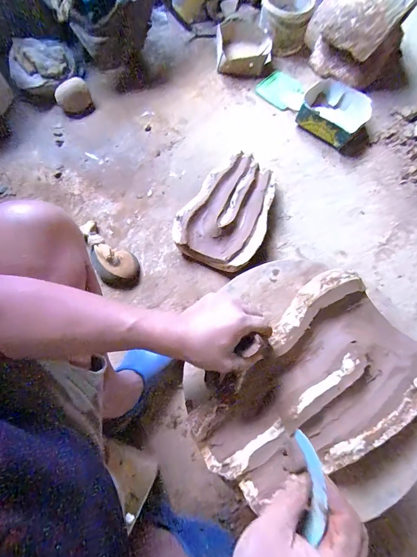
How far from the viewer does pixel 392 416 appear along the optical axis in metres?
0.43

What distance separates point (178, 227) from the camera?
81.7cm

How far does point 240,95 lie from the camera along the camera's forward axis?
104.1 centimetres

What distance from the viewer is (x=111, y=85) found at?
3.412ft

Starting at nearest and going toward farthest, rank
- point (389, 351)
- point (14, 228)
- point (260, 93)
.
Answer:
point (14, 228)
point (389, 351)
point (260, 93)

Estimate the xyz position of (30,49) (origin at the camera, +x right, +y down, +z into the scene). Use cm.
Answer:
(-53.1, -68.2, 91.3)

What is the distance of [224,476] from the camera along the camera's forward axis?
409 mm

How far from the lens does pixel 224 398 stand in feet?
1.42

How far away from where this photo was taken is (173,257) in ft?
2.79

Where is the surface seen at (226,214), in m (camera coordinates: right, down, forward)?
(0.050, -0.176, 0.837)

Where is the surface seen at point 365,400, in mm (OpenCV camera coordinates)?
(229, 178, 446)

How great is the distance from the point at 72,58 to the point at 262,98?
2.093ft

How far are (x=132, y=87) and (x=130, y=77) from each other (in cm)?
2.8

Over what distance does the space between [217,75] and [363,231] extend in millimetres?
722

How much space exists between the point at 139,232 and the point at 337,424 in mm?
669

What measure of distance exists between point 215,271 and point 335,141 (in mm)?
582

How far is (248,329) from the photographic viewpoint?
37.7 centimetres

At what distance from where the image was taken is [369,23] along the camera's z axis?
91.9 centimetres

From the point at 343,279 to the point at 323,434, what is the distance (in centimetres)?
23.0

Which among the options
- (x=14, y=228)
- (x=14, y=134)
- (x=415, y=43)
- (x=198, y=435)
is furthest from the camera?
(x=415, y=43)

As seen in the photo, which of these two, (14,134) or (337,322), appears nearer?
(337,322)

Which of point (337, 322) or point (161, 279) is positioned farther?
point (161, 279)

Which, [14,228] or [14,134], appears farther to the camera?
[14,134]
